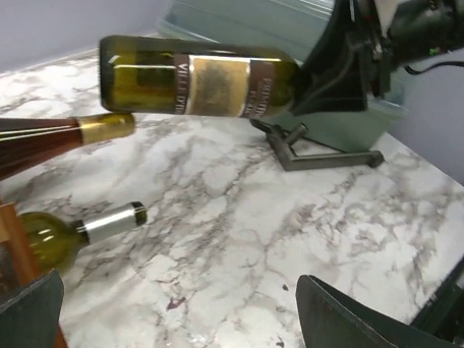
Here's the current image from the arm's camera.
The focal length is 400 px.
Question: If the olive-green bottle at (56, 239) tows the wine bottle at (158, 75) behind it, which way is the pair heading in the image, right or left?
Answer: Left.

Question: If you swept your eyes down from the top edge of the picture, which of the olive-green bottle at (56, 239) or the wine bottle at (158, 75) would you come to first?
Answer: The wine bottle.

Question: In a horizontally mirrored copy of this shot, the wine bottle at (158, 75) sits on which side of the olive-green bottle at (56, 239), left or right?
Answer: Left.

